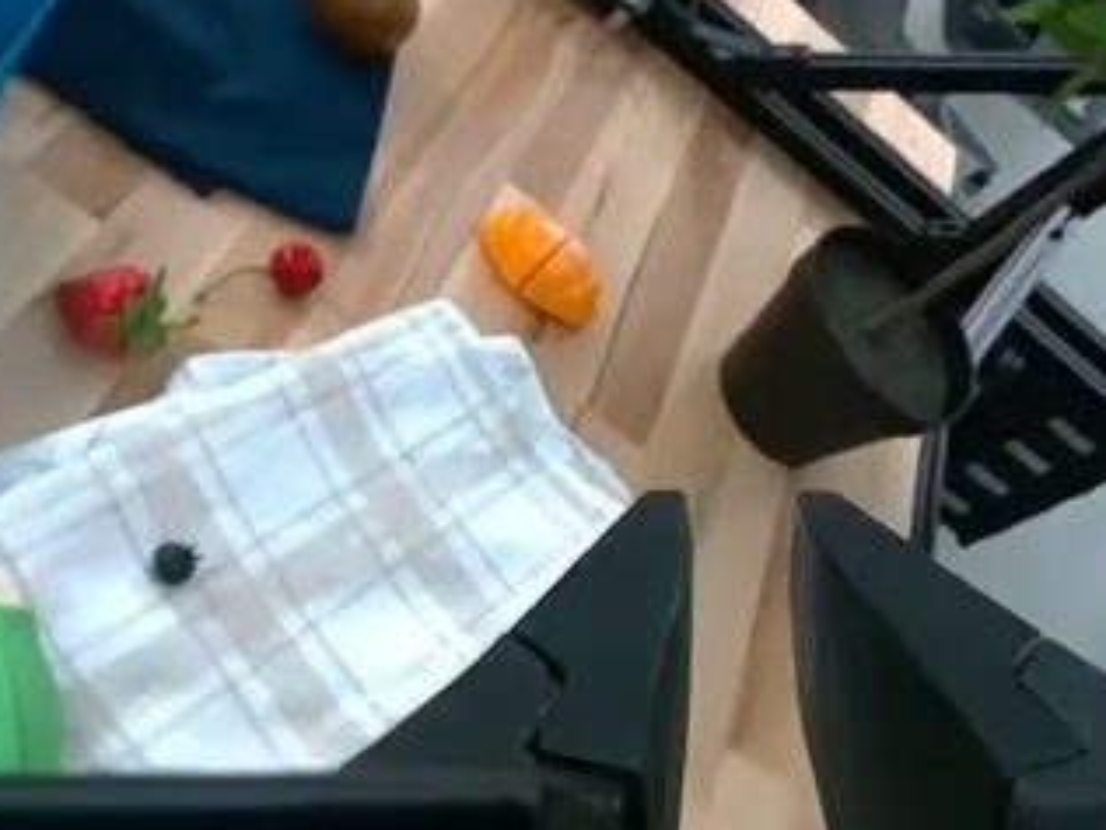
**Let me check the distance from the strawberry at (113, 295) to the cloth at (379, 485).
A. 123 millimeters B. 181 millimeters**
A.

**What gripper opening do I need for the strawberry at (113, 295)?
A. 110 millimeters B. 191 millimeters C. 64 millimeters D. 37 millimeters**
D.

